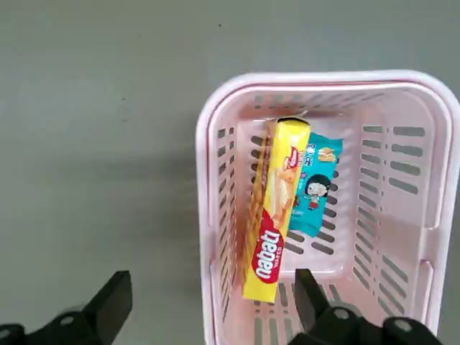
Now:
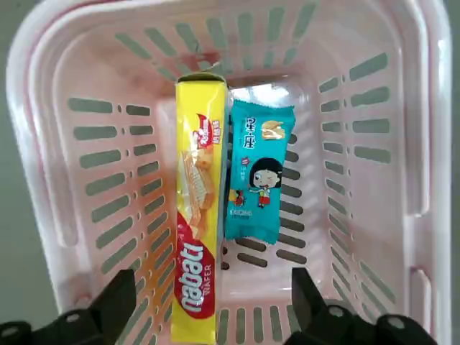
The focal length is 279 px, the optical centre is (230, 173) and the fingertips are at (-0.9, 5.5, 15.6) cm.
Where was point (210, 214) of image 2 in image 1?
[287, 213]
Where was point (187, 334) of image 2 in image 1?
[255, 293]
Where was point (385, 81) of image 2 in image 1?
[421, 145]
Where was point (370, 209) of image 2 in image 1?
[396, 221]
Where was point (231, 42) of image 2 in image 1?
[320, 101]
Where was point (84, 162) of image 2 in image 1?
[219, 171]
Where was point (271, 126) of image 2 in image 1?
[326, 152]
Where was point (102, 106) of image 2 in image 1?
[224, 132]
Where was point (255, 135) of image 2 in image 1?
[313, 157]
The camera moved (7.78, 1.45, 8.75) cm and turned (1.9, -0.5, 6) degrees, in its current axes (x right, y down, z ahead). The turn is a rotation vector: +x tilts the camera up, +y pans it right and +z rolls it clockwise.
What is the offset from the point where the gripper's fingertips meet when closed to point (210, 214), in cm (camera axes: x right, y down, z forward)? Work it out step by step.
In image 1: (287, 213)
Lens distortion: small
Corrected for the turn = (287, 213) rotated by (-1.9, 0.5, -6) degrees = (294, 216)
Parallax in x = 294 − 210 = 84 px
Pixels from centre = 294 − 230 = 64 px
Depth = (focal length × move right − pixels from centre × move ahead) / parallax = (279 × 7.78 − 64 × 8.75) / 84 = (2170.62 − 560) / 84 = 1610.62 / 84 = 19.2 cm
Right of the camera = (x − centre x) × depth / focal length = (210 − 230) × 19.2 / 279 = -1.4 cm
Down from the camera = (y − centre y) × depth / focal length = (214 − 173) × 19.2 / 279 = 2.8 cm
Offset = (right, down, depth) − fingertips = (-1.4, 2.8, 19.2) − (-0.9, 5.5, 15.6) = (-0.5, -2.7, 3.6) cm
If I closed now, would that point be between the fingertips? no
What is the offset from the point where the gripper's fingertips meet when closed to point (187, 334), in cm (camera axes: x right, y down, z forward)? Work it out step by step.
In image 1: (255, 293)
Lens distortion: small
Corrected for the turn = (255, 293) rotated by (-1.9, 0.5, -6) degrees = (271, 301)
Parallax in x = 271 − 187 = 84 px
Pixels from centre = 271 − 230 = 41 px
Depth = (focal length × move right − pixels from centre × move ahead) / parallax = (279 × 7.78 − 41 × 8.75) / 84 = (2170.62 − 358.75) / 84 = 1811.87 / 84 = 21.6 cm
Right of the camera = (x − centre x) × depth / focal length = (187 − 230) × 21.6 / 279 = -3.3 cm
Down from the camera = (y − centre y) × depth / focal length = (334 − 173) × 21.6 / 279 = 12.5 cm
Offset = (right, down, depth) − fingertips = (-3.3, 12.5, 21.6) − (-0.9, 5.5, 15.6) = (-2.4, 7.0, 6.0) cm
If I closed now, would that point be between the fingertips? no
